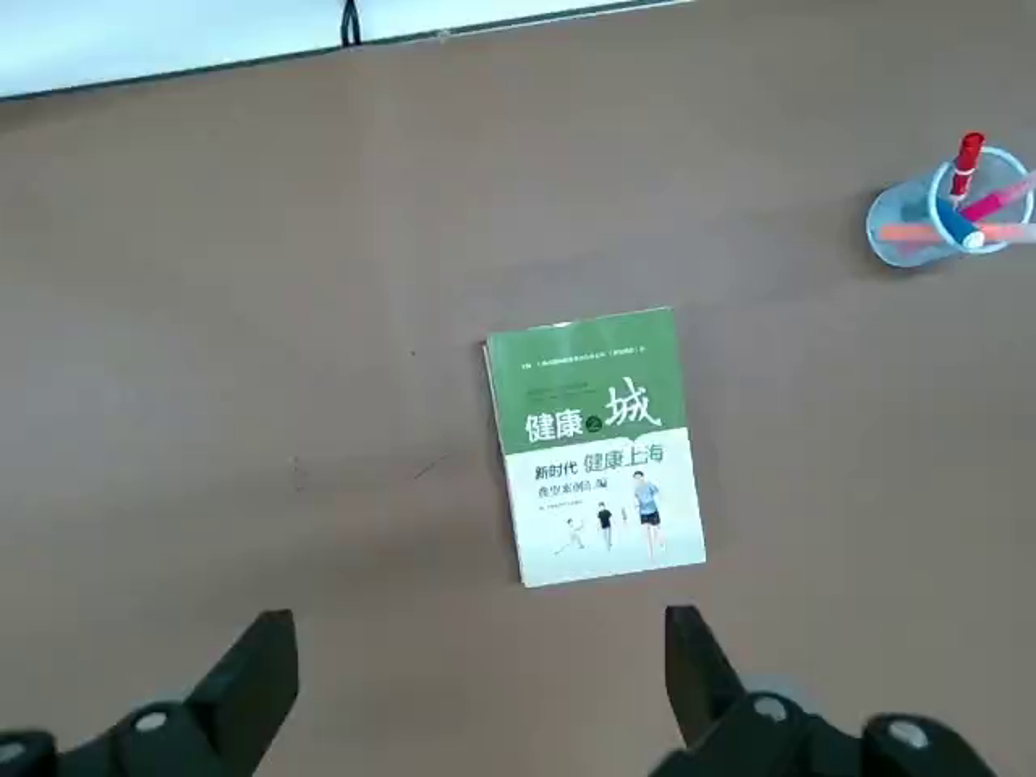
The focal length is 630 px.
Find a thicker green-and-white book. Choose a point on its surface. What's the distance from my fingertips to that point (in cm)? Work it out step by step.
Where the fingertips would meet: at (485, 611), depth ≈ 15.6 cm
Thicker green-and-white book: at (596, 445), depth ≈ 58.5 cm
Ahead = object depth - fingertip depth = 58.5 - 15.6 = 42.9 cm
Right of the fingertips ≈ 8.0 cm
Down from the fingertips ≈ -0.4 cm
Distance = sqrt(ahead^2 + right^2 + down^2) = sqrt(42.9^2 + 8.0^2 + (-0.4)^2) = 43.6 cm
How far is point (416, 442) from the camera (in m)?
0.621
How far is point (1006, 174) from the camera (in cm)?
54.6
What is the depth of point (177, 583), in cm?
61.9
